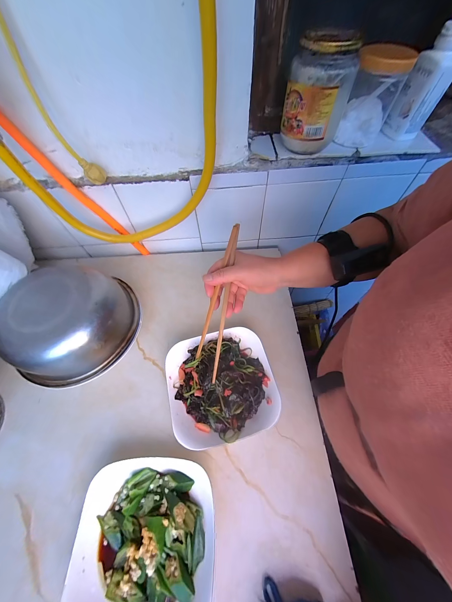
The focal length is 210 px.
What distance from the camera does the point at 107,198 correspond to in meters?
0.433

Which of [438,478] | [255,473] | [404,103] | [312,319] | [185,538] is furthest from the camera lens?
[312,319]

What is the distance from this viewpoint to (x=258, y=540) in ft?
0.973

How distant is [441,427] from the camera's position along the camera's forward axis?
0.488 ft

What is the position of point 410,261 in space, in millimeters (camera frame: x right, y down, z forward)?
(164, -35, 190)

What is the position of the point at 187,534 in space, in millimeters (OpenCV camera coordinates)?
(-51, 314, 286)

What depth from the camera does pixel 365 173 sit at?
418 mm

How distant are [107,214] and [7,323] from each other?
10.70 inches

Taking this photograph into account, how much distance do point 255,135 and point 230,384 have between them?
47.8cm

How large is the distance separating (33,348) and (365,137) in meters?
0.657

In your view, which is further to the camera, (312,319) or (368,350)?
(312,319)

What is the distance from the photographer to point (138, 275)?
1.744 ft

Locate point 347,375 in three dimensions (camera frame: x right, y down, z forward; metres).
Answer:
(0.139, 0.085, 0.243)

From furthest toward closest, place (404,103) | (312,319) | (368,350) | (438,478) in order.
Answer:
(312,319)
(404,103)
(368,350)
(438,478)

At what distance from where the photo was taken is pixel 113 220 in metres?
0.469

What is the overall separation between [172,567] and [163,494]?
74 millimetres

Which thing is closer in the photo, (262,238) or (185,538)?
(185,538)

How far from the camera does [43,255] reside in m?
0.541

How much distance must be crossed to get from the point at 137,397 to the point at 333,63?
0.588m

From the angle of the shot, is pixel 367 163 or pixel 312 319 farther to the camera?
pixel 312 319

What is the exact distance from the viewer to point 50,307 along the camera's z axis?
0.323m

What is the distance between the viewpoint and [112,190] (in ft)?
1.382

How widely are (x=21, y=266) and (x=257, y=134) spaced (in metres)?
0.502
